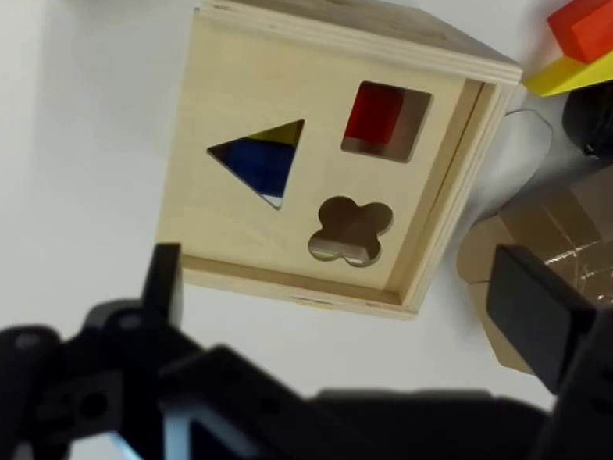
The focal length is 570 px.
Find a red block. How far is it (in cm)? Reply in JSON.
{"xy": [589, 26], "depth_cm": 34.9}
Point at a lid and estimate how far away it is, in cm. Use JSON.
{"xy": [318, 160], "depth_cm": 27.7}
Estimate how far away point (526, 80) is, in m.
0.39
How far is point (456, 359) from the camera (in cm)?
49.6
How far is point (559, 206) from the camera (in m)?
0.40
